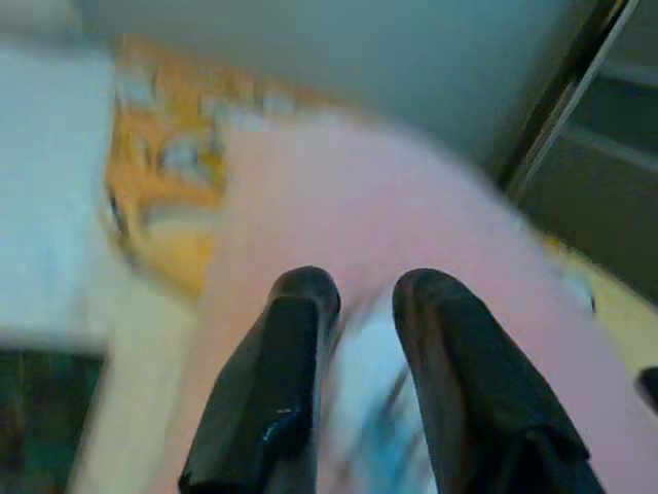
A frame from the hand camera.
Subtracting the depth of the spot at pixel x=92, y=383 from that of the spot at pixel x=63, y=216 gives 5.2 inches.
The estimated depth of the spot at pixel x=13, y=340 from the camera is 9.3 inches.
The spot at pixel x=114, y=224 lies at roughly 14.7 inches from the camera.
